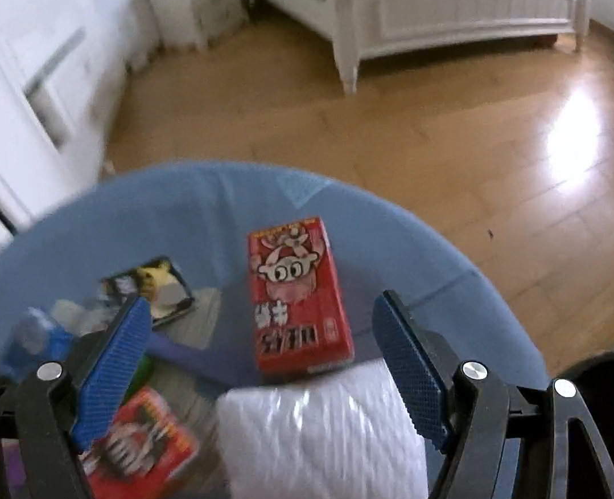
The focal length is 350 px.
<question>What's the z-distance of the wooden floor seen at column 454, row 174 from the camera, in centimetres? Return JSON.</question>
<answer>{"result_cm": 108.5}</answer>
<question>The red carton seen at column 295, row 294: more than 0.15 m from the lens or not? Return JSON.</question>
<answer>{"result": true}</answer>
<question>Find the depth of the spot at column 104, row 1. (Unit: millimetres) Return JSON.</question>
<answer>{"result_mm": 1593}</answer>
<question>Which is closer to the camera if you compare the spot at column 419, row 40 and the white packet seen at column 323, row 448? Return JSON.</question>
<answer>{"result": "white packet seen at column 323, row 448"}</answer>
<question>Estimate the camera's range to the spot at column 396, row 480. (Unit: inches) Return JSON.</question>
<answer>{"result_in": 5.8}</answer>
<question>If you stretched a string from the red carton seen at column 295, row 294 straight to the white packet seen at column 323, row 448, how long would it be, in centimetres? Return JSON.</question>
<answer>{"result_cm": 8.6}</answer>
